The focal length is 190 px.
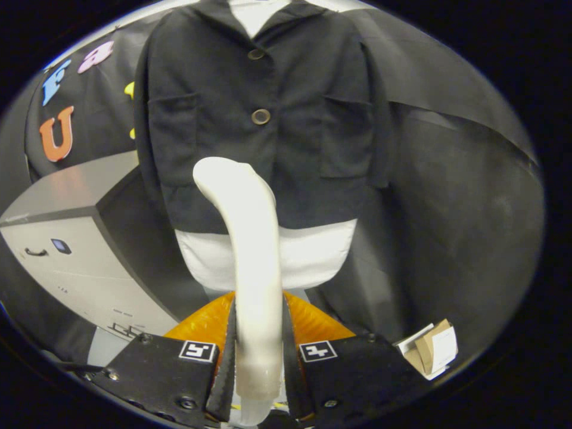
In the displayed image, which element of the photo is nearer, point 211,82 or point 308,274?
point 211,82

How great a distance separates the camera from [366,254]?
2.422 ft

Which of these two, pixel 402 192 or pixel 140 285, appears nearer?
pixel 140 285

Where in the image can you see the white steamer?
(249, 250)

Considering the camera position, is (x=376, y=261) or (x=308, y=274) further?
(x=376, y=261)

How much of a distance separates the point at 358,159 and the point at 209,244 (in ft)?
0.99

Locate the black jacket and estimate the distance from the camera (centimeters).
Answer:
(294, 137), 24.2 centimeters

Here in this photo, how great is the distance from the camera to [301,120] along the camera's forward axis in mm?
231

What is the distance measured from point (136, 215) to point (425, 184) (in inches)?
26.98

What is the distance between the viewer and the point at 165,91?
16.7cm

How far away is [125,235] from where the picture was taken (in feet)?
0.68

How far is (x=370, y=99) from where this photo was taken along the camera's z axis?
24.0 cm

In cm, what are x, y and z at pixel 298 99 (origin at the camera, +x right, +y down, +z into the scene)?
(2.2, -17.9, 21.5)

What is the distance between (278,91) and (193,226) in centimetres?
26.5

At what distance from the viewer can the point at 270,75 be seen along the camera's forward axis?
0.617 ft

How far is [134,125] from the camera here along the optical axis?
8.25 inches

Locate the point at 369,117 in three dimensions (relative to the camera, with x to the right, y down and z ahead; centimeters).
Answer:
(14.1, -17.8, 25.0)

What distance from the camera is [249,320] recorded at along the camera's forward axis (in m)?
0.09

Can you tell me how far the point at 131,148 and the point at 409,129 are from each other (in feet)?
3.28
